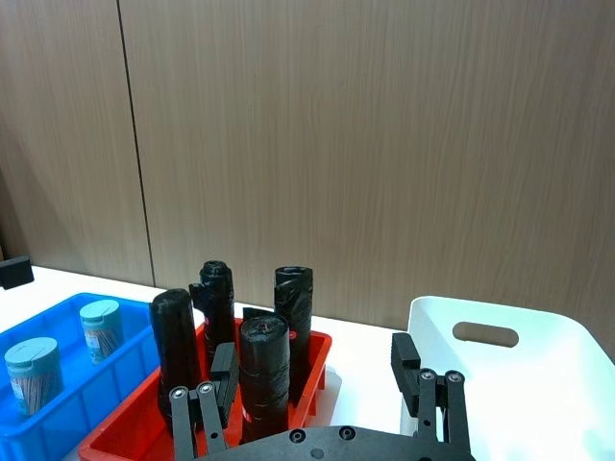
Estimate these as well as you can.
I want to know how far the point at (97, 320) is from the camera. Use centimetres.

49.2 cm.

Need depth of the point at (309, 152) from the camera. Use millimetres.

570 mm.

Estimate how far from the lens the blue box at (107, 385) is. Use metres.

0.426 m.

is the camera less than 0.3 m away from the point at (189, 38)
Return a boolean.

False

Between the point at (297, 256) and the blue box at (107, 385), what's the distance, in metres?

0.324 m.

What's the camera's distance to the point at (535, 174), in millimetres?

474 mm.

